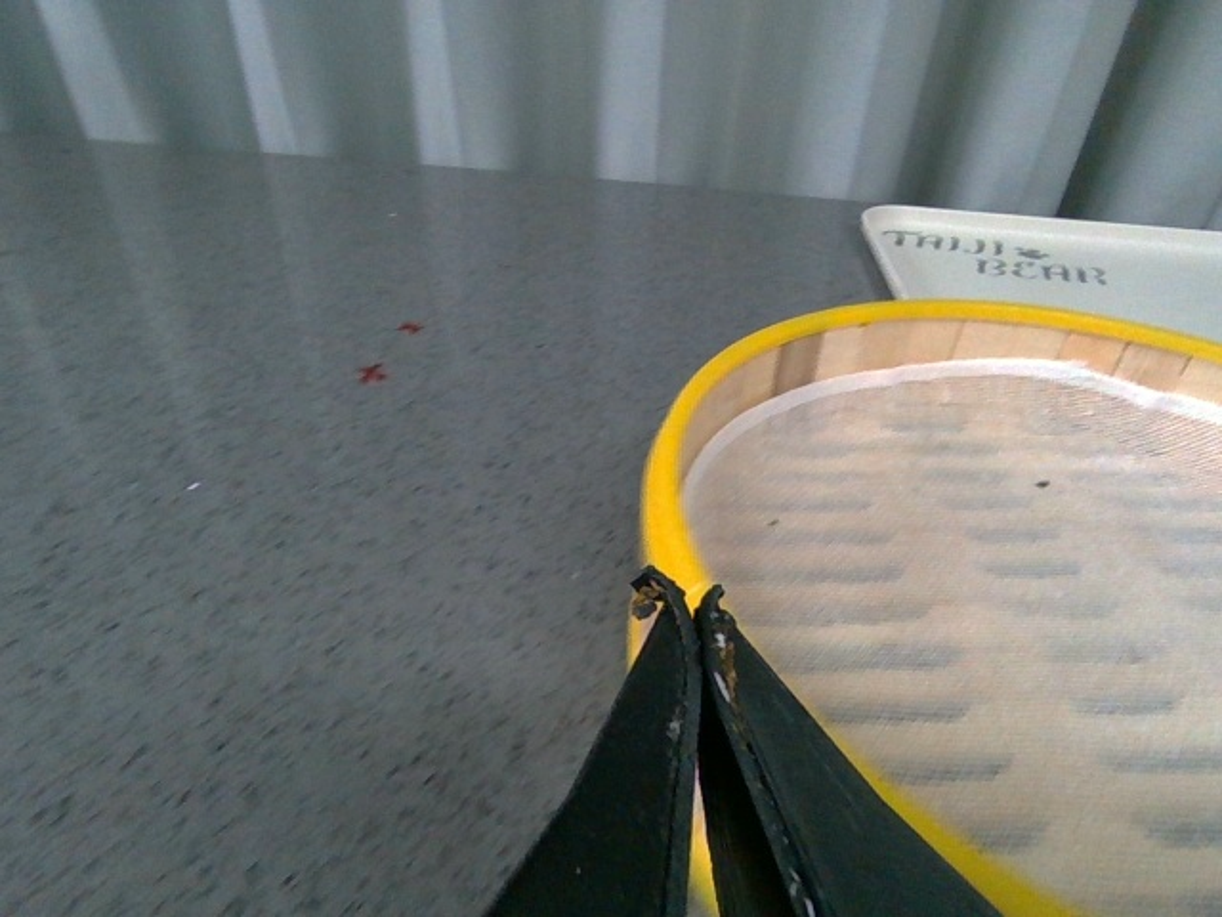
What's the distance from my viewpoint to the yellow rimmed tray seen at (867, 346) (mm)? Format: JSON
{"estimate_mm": 250}
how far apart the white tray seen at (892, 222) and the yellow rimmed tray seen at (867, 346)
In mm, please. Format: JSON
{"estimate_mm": 346}
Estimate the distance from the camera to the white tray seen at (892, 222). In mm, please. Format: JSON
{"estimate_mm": 544}
